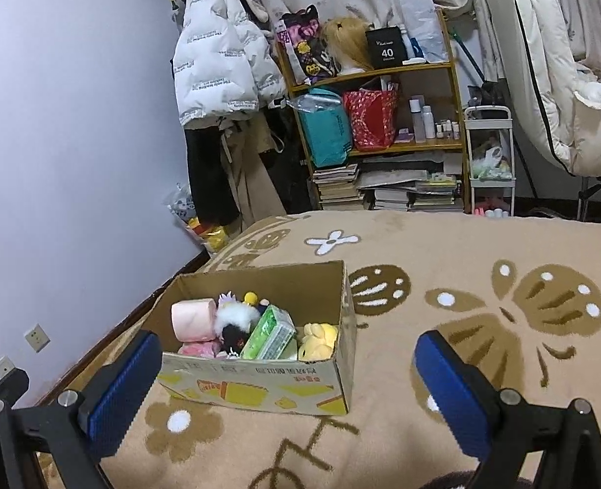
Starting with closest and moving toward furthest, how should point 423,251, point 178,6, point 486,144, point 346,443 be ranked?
point 346,443 → point 423,251 → point 486,144 → point 178,6

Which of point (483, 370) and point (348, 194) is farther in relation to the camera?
point (348, 194)

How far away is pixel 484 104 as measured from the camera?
2.855 ft

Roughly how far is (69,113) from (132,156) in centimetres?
36.9

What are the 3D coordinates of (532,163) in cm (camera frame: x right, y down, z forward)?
(109.2, -37.9, 107.6)

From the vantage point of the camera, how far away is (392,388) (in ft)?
1.00

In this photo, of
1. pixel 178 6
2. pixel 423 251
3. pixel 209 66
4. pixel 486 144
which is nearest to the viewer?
pixel 423 251

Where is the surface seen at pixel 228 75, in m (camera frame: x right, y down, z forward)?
(-0.249, -0.594, 0.923)

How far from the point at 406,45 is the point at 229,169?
0.91 m

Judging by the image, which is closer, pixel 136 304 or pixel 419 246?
pixel 419 246

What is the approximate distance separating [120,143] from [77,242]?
0.47 metres

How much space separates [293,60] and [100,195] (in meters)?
0.98

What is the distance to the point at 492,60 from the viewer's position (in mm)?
885

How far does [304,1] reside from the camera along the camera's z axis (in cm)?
108.4

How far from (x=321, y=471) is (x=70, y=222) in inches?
47.44

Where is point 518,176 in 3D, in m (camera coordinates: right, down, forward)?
(1.042, -0.322, 1.143)

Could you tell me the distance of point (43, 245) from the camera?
2.768ft

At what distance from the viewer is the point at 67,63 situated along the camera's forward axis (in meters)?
0.81

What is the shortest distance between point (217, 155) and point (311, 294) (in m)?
1.00

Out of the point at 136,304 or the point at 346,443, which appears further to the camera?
the point at 136,304

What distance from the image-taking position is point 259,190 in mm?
1340

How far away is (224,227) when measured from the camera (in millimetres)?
1365

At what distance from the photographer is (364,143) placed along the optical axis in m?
1.19
